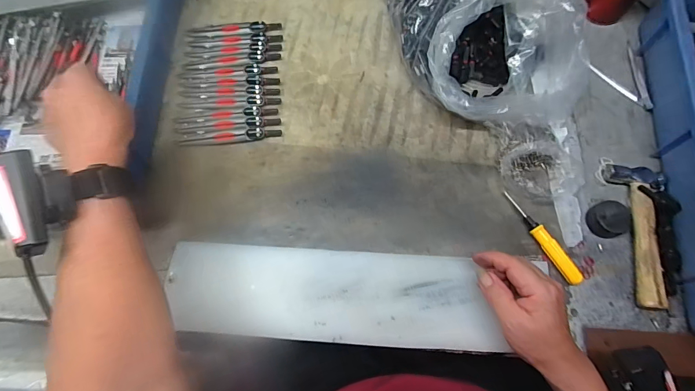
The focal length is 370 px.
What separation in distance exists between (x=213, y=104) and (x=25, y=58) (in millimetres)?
236

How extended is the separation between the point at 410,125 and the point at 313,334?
10.73 inches

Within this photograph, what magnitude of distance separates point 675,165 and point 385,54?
36.6 centimetres

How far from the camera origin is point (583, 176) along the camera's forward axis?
0.44m

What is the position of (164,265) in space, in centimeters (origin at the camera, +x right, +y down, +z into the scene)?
(-19.9, 7.6, 40.5)

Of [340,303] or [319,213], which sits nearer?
[340,303]

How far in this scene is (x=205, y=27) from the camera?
0.52 metres

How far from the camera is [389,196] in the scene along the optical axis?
1.445ft

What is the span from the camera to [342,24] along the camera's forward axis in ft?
1.73

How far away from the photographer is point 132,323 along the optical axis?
0.26 metres

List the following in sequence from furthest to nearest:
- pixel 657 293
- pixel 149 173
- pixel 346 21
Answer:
pixel 346 21 → pixel 149 173 → pixel 657 293

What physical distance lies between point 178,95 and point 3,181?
0.878 ft

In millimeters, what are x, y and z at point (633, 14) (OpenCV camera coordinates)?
(407, -258, 532)

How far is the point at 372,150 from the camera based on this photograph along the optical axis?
1.509 ft

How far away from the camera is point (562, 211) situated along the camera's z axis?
0.43m

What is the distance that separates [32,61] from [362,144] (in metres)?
0.43

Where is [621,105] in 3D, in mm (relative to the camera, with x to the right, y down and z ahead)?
(351, -115, 478)

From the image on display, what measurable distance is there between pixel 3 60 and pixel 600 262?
73.4 cm

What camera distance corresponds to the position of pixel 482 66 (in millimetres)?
479

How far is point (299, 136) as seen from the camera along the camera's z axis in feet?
1.53

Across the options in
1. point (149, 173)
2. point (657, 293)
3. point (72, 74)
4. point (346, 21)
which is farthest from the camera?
point (346, 21)

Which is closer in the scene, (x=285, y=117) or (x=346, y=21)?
(x=285, y=117)

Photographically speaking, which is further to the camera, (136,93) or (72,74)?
(136,93)
